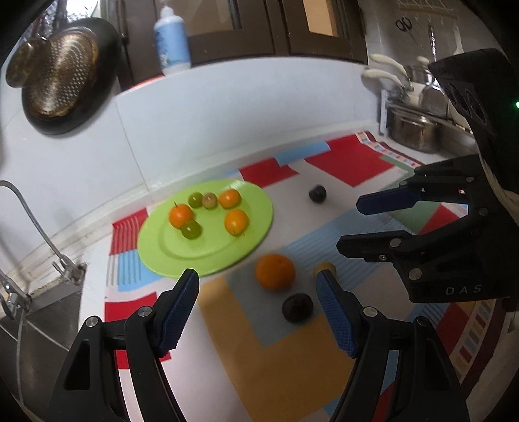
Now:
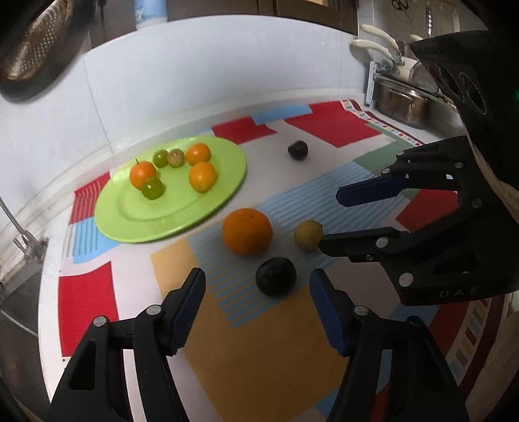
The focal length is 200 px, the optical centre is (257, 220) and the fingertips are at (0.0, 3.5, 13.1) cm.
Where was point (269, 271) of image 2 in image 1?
[292, 303]
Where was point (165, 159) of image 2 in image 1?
[200, 202]
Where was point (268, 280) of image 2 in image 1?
[290, 309]
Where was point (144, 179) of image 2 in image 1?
[184, 221]
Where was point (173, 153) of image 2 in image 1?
[207, 197]
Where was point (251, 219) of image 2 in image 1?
[278, 263]
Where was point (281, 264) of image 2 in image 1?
[301, 298]
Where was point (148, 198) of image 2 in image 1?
[187, 238]
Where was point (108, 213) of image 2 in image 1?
[150, 249]
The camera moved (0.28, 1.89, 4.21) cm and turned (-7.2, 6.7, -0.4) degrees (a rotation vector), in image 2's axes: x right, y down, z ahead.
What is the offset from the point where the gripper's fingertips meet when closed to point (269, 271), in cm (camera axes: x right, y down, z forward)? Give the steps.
Same point in image 1: (292, 303)
Lens distortion: small
Corrected for the turn = (292, 303) rotated by (7.2, -6.7, 0.4) degrees = (267, 274)
Disparity in y = 274 - 271 = 3 px, too small to triangulate
Estimated depth ≈ 13.5 cm
Right of the camera = (x - centre x) × depth / focal length = (269 - 257) × 13.5 / 200 = 0.8 cm
Down from the camera = (y - centre y) × depth / focal length = (271 - 220) × 13.5 / 200 = 3.4 cm
From the fingertips = (right, down, depth) - fingertips = (0.8, 3.4, 13.5) - (0.0, 3.5, 13.1) = (0.8, -0.1, 0.4) cm
Would closing now pinch that exact spot? yes
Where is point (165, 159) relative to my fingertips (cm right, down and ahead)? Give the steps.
Same point in image 1: (200, 202)
Lens distortion: too large to triangulate
Estimated depth ≈ 27.6 cm
Right of the camera ≈ -14.2 cm
Down from the camera ≈ -9.4 cm
From the fingertips = (right, down, depth) - fingertips = (-14.2, -9.4, 27.6) - (0.0, 3.5, 13.1) = (-14.2, -12.9, 14.5) cm
Would closing now pinch that exact spot? no
